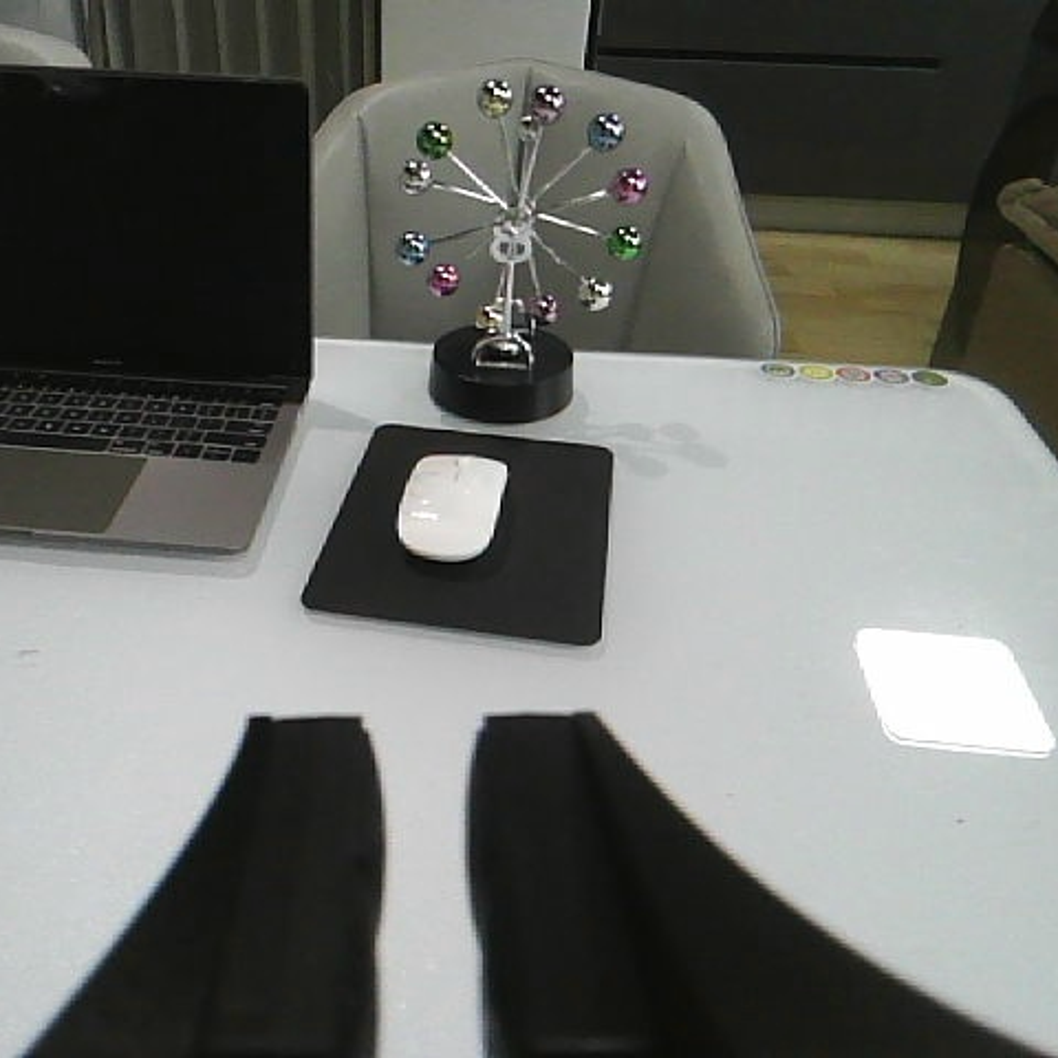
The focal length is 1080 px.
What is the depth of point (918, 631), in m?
0.58
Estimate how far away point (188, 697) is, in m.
0.54
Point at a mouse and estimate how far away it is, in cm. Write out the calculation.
Location: (452, 497)
Edge pixels: (402, 494), (496, 518)
Apparent size = √((496 - 402)² + (518 - 494)²) = 97 px
True size ≈ 5.8 cm
Distance from the camera = focal length · true size / apparent size = 1080 · 5.8 / 97 = 64.6 cm
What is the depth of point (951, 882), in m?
0.45
